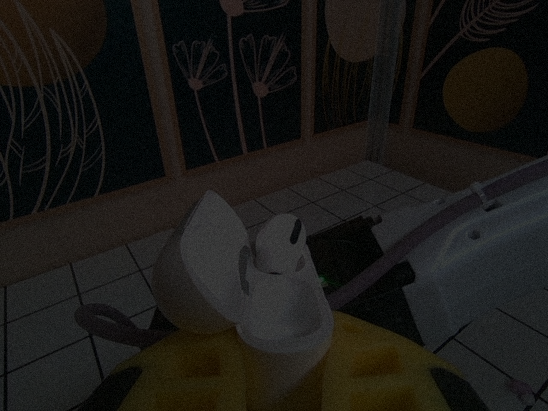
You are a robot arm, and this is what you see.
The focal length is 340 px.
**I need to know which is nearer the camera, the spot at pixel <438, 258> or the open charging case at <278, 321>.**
the open charging case at <278, 321>

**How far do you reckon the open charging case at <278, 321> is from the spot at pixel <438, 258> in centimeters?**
11.2 cm

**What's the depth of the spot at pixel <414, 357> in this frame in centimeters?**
6.6 cm

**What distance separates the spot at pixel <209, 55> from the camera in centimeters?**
63.1 cm

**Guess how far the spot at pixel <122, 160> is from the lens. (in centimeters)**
61.0 cm

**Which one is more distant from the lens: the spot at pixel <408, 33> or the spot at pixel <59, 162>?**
the spot at pixel <408, 33>

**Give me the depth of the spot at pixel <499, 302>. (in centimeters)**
17.2 cm

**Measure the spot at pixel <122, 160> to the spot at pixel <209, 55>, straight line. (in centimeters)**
25.3 cm

